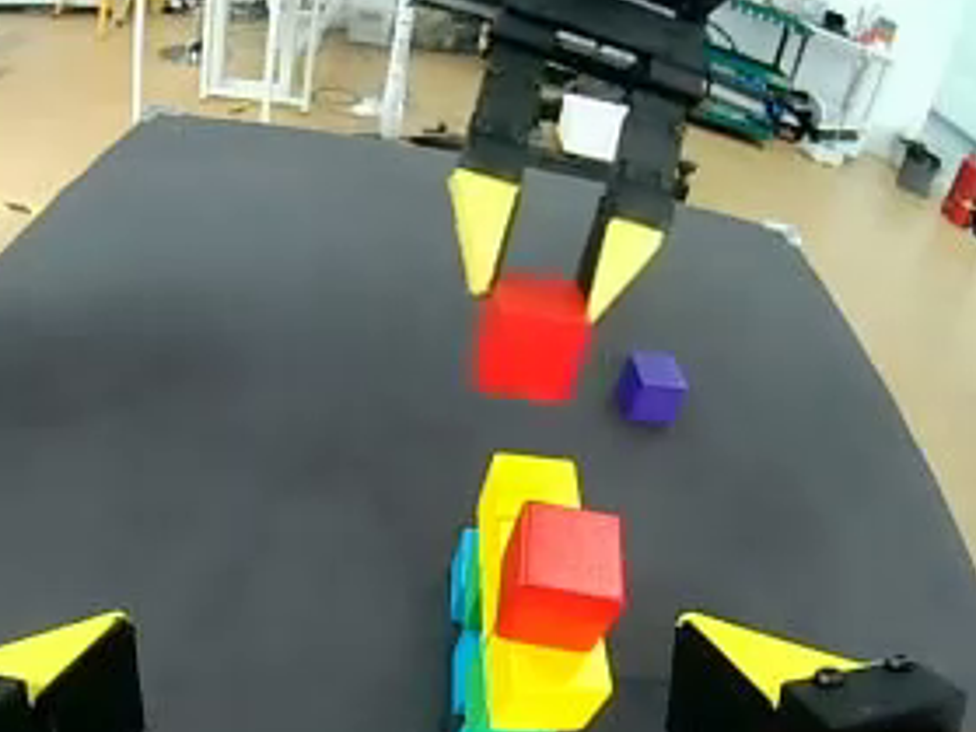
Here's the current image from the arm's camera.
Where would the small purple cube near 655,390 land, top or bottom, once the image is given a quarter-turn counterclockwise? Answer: Top
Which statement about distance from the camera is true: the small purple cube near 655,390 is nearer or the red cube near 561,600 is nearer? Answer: The red cube is nearer
